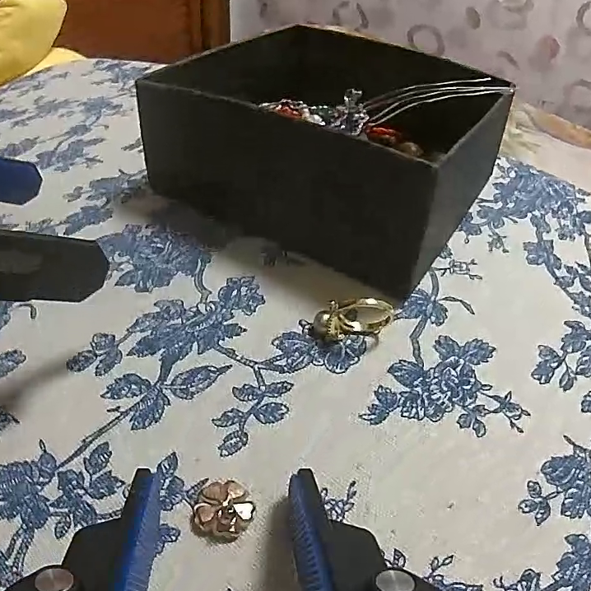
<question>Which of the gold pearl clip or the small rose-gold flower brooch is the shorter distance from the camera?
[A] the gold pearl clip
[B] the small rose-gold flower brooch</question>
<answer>[B] the small rose-gold flower brooch</answer>
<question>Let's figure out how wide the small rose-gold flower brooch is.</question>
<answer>16 mm</answer>
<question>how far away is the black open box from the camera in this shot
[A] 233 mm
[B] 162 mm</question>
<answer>[B] 162 mm</answer>
